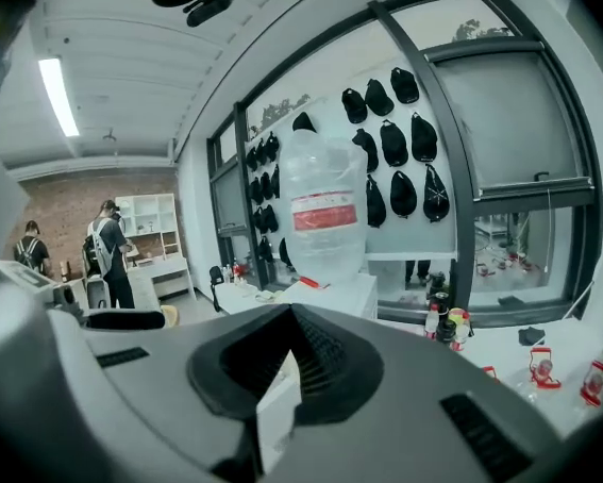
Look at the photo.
Ranking the point at (395, 318) and the point at (391, 162) by distance from the camera, which comes out farther? Use a full sentence. When the point at (395, 318) and the point at (391, 162) are compared by camera distance, the farther is the point at (395, 318).
Checking: how far is the point at (312, 298) from my camera right now? I need it in centimetres. A rough figure will do. Use a full sentence. Along the camera's viewing axis, the point at (312, 298) is 49cm out.
From the camera, how far is the point at (405, 275)? I need it in centimetres. A rough figure will do. Use a full sentence. In camera coordinates, the point at (405, 275) has a depth of 94cm.
